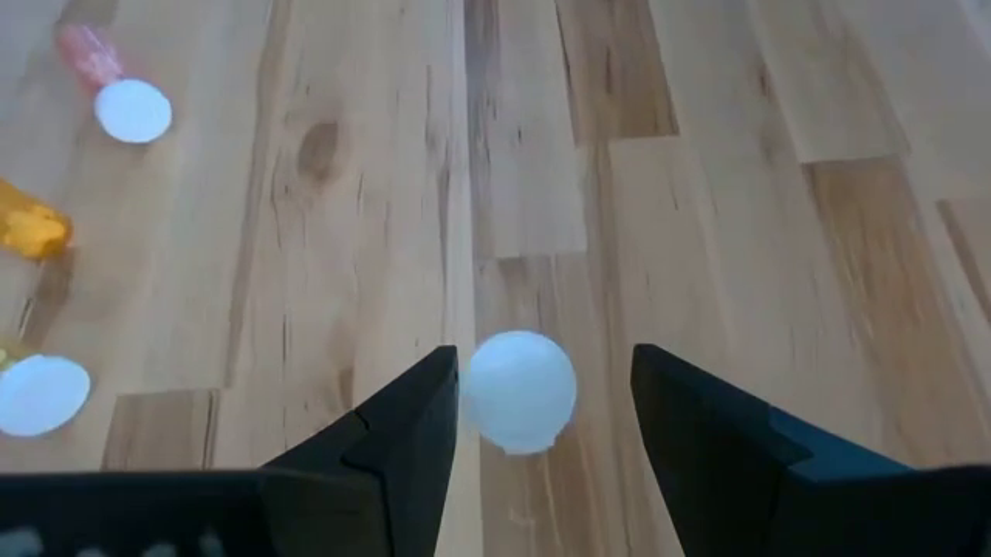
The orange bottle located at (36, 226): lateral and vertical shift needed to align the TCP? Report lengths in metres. 0.199 left, 0.005 up
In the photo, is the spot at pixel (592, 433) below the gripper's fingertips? yes
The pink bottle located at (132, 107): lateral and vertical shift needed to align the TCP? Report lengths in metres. 0.171 left, 0.050 up
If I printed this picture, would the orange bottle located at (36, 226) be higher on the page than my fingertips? yes
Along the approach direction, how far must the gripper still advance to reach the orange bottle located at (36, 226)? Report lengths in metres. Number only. 0.097
